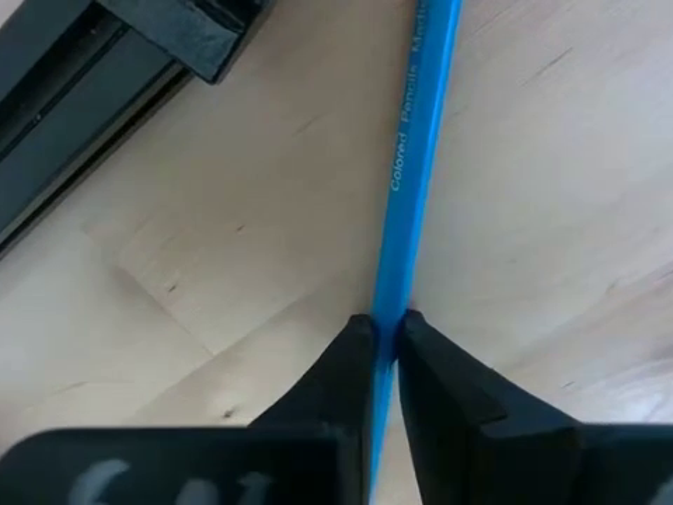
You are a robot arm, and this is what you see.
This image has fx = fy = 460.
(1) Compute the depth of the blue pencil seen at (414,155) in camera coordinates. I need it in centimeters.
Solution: 8.2 cm
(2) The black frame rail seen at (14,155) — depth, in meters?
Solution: 0.078 m
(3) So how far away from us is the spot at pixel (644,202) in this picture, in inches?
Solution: 3.4 in
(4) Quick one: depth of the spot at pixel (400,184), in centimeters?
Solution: 8.4 cm
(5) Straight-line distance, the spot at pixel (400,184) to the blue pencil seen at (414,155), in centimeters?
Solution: 0.6 cm
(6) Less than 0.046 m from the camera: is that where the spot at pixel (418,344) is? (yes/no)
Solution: no
